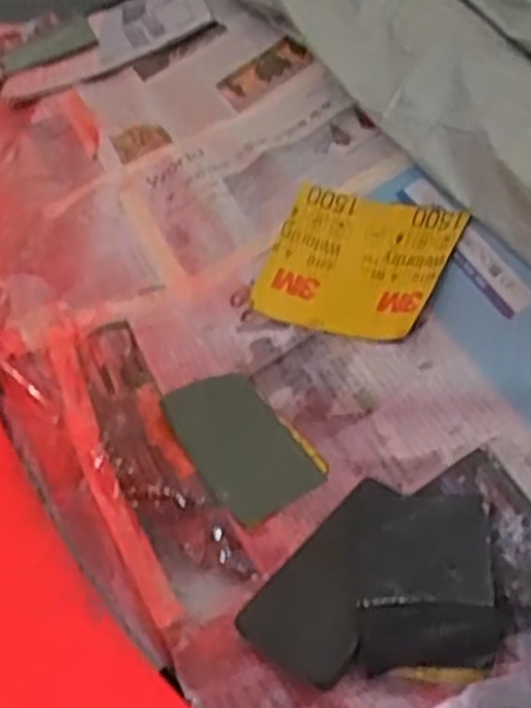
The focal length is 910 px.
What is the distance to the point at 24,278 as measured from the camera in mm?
776

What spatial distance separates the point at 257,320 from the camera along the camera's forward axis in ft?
2.218

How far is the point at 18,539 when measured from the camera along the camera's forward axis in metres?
0.568

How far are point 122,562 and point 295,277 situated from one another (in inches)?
9.66

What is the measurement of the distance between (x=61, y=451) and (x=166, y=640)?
0.164m

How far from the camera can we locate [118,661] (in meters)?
0.511

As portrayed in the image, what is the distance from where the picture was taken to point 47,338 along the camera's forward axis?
0.710 metres

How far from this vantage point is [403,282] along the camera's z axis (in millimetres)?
653

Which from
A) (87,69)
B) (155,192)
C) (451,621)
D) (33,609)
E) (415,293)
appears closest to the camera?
(451,621)

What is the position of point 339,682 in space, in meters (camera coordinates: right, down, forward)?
(0.041, 0.182, 0.499)

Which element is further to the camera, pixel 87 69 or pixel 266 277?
pixel 87 69

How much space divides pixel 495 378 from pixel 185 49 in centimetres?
63.2

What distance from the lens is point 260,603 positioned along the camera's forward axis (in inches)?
20.50

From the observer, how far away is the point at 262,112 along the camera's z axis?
860mm

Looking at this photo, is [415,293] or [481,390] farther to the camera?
[415,293]

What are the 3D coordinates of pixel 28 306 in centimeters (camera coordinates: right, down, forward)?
(-19.0, -3.8, 74.8)

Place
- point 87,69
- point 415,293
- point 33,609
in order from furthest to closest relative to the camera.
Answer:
point 87,69 > point 415,293 > point 33,609

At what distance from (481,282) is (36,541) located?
34.1 centimetres

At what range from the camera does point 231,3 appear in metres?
1.034

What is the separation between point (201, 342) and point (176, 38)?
0.504 meters

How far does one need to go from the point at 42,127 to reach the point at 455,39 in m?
0.472

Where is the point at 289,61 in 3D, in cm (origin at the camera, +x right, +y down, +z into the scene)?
(2.4, -28.8, 90.4)

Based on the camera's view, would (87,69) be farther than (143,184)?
Yes
